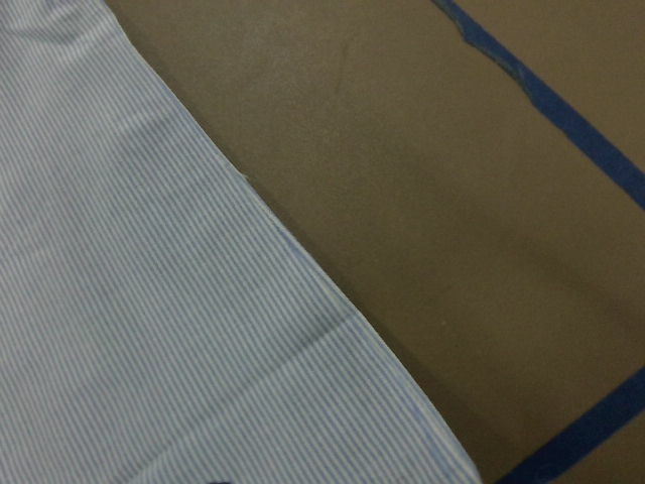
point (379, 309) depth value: 177 mm
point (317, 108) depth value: 204 mm
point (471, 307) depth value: 171 mm
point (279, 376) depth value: 176 mm
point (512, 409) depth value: 159 mm
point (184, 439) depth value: 176 mm
